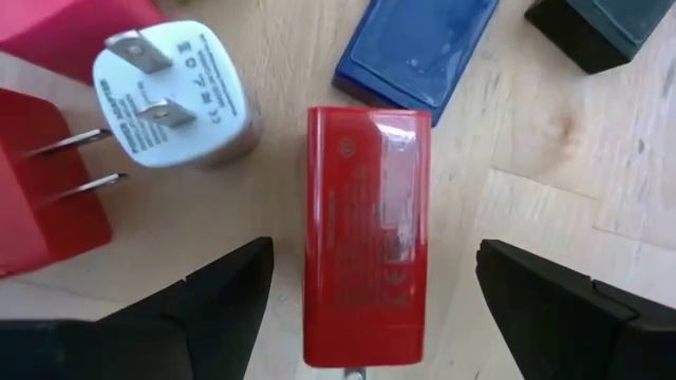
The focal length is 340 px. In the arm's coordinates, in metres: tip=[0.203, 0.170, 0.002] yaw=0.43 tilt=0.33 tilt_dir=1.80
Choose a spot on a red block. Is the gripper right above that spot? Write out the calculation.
Red block: at (368, 243)
Spot straight below the gripper: (372, 248)
Error right in the image ~ -0.005 m
Error up in the image ~ 0.008 m
Image right, in the arm's axes = (cos(yaw), sin(yaw)) = (cos(0.43), sin(0.43)) = (0.909, 0.417)
Image up, in the arm's axes = (-sin(yaw), cos(yaw)) = (-0.417, 0.909)
Move = error right * image right + error up * image up = -0.005 * (0.909, 0.417) + 0.008 * (-0.417, 0.909) = (-0.008, 0.005) m
Goal = tip + move = (0.203, 0.170) + (-0.008, 0.005) = (0.195, 0.175) m
Distance to move = sqrt((-0.008)**2 + 0.005**2) = 0.009 m
Lined up (within 0.02 m)? 0.009 < 0.02, so yes
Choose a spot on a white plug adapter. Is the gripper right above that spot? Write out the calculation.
White plug adapter: at (173, 100)
Spot straight below the gripper: (372, 248)
Error right in the image ~ -0.050 m
Error up in the image ~ 0.040 m
Image right, in the arm's axes = (cos(yaw), sin(yaw)) = (cos(0.43), sin(0.43)) = (0.909, 0.417)
Image up, in the arm's axes = (-sin(yaw), cos(yaw)) = (-0.417, 0.909)
Move = error right * image right + error up * image up = -0.050 * (0.909, 0.417) + 0.040 * (-0.417, 0.909) = (-0.062, 0.016) m
Goal = tip + move = (0.203, 0.170) + (-0.062, 0.016) = (0.141, 0.186) m
Distance to move = sqrt((-0.062)**2 + 0.016**2) = 0.064 m
Lined up (within 0.02 m)? 0.064 >= 0.02, so no
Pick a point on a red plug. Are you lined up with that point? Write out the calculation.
Red plug: at (43, 190)
Spot straight below the gripper: (372, 248)
Error right in the image ~ -0.087 m
Error up in the image ~ 0.019 m
Image right, in the arm's axes = (cos(yaw), sin(yaw)) = (cos(0.43), sin(0.43)) = (0.909, 0.417)
Image up, in the arm's axes = (-sin(yaw), cos(yaw)) = (-0.417, 0.909)
Move = error right * image right + error up * image up = -0.087 * (0.909, 0.417) + 0.019 * (-0.417, 0.909) = (-0.087, -0.019) m
Goal = tip + move = (0.203, 0.170) + (-0.087, -0.019) = (0.116, 0.151) m
Distance to move = sqrt((-0.087)**2 + (-0.019)**2) = 0.089 m
Lined up (within 0.02 m)? 0.089 >= 0.02, so no
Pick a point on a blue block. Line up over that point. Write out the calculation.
Blue block: at (416, 53)
Spot straight below the gripper: (372, 248)
Error right in the image ~ 0.012 m
Error up in the image ~ 0.059 m
Image right, in the arm's axes = (cos(yaw), sin(yaw)) = (cos(0.43), sin(0.43)) = (0.909, 0.417)
Image up, in the arm's axes = (-sin(yaw), cos(yaw)) = (-0.417, 0.909)
Move = error right * image right + error up * image up = 0.012 * (0.909, 0.417) + 0.059 * (-0.417, 0.909) = (-0.014, 0.059) m
Goal = tip + move = (0.203, 0.170) + (-0.014, 0.059) = (0.189, 0.229) m
Distance to move = sqrt((-0.014)**2 + 0.059**2) = 0.061 m
Lined up to begin with (within 0.02 m)? 0.061 >= 0.02, so no
